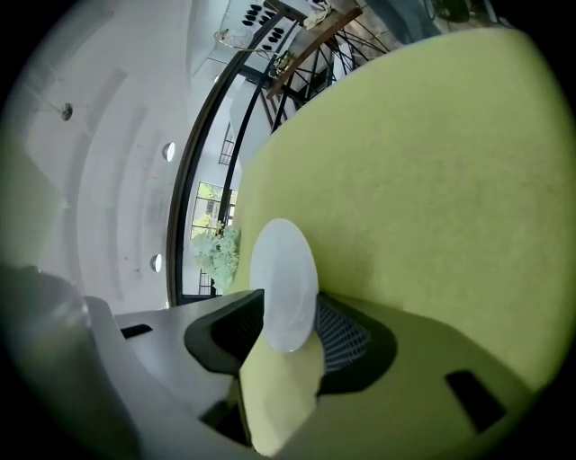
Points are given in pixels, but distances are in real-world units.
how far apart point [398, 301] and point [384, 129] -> about 0.111 metres
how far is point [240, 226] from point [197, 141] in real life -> about 0.498 metres
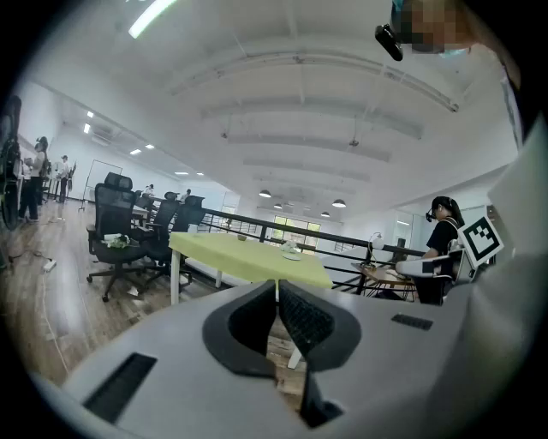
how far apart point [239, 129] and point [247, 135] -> about 0.336 metres
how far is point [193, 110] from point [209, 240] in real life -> about 3.806 metres
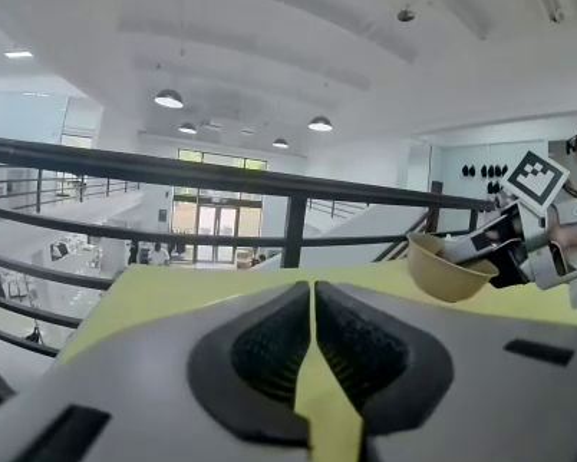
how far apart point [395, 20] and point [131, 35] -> about 4.624 metres
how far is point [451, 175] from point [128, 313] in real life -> about 5.840 metres
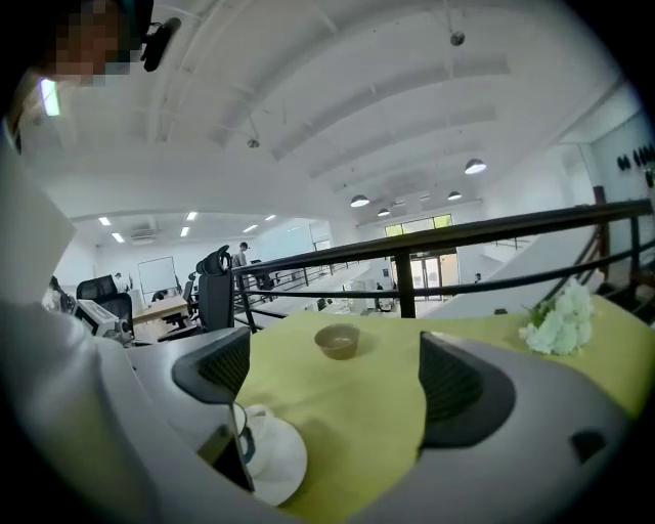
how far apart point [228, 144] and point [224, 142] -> about 0.100 metres
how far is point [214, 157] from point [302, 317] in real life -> about 3.467 metres
